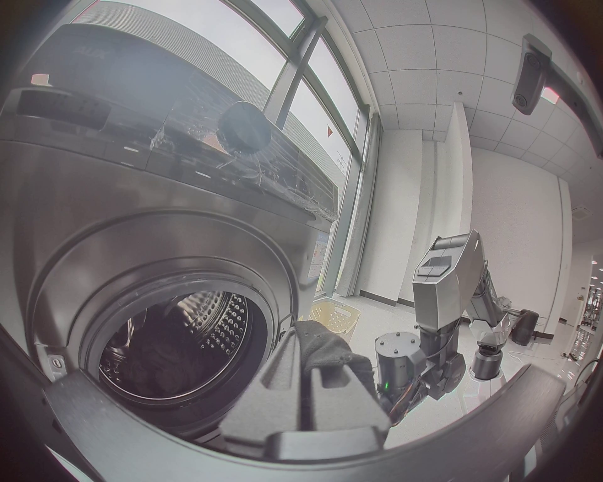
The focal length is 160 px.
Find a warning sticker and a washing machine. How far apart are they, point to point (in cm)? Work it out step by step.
Warning sticker: at (323, 238), depth ≈ 38.5 cm
Washing machine: at (166, 225), depth ≈ 12.4 cm
Gap across the image ≈ 17.8 cm
Depth gap = 38.5 - 12.4 = 26.1 cm
Distance = √(gap across the image² + depth gap²) = √(17.8² + 26.1²) = 31.6 cm
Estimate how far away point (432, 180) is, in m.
2.019
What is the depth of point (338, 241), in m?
2.125
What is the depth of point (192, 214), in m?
0.140
